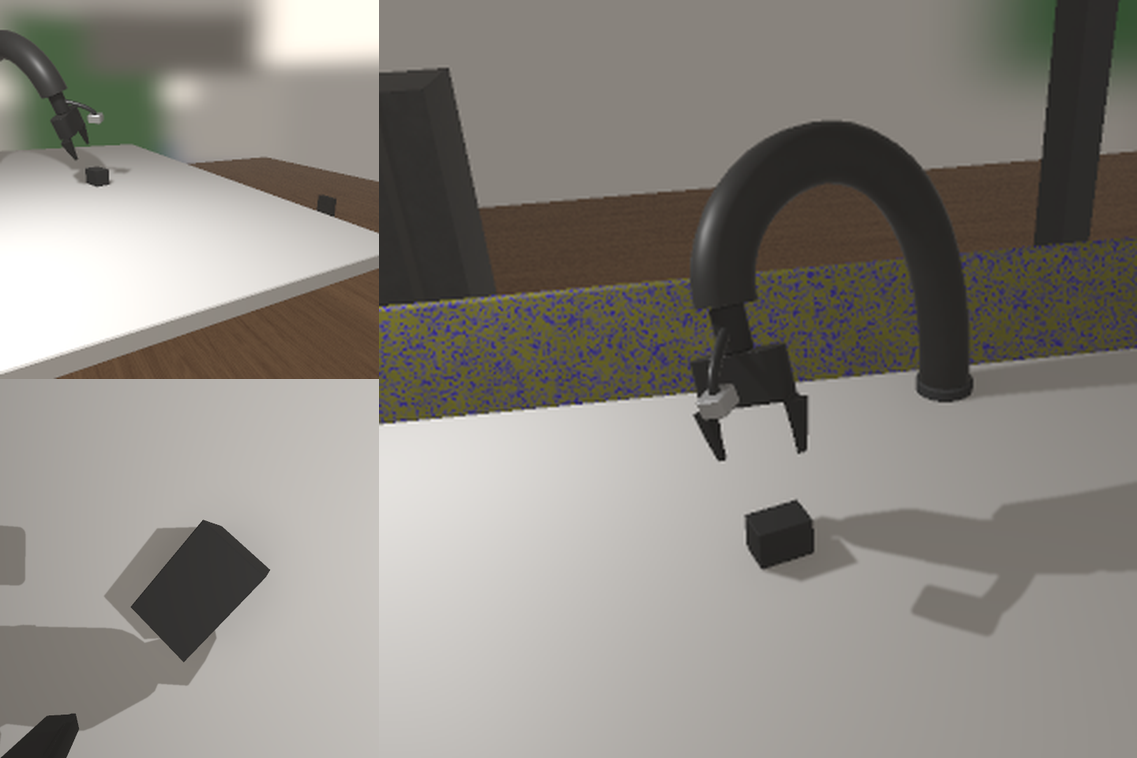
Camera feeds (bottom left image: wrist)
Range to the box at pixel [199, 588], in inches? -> 6.3 in
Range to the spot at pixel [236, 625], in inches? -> 8.2 in
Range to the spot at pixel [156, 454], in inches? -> 8.6 in
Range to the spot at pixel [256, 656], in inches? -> 8.0 in
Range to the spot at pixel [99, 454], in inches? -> 9.2 in
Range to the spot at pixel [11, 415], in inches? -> 10.3 in
